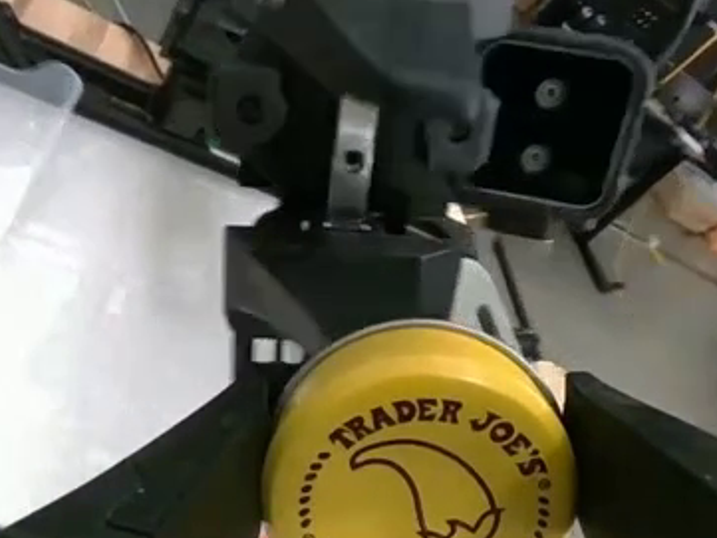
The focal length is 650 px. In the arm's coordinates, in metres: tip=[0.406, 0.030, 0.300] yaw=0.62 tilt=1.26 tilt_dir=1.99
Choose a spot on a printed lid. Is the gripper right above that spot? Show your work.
Printed lid: pixel (420, 469)
Where the gripper would land: (424, 401)
Offset right in the picture ~ -0.008 m
Offset up in the picture ~ -0.019 m
Picture right, in the arm's axes = (cos(yaw), sin(yaw)) = (cos(0.62), sin(0.62)) = (0.814, 0.581)
Picture up, in the arm's axes = (-sin(yaw), cos(yaw)) = (-0.581, 0.814)
Move = offset right * picture right + offset up * picture up = -0.008 * (0.814, 0.581) + (-0.019) * (-0.581, 0.814) = (0.005, -0.020) m
New position = tip + move = (0.406, 0.030) + (0.005, -0.020) = (0.411, 0.010) m
Distance to move = sqrt(0.005**2 + (-0.020)**2) = 0.021 m
Lined up (within 0.02 m)? 0.021 >= 0.02, so no
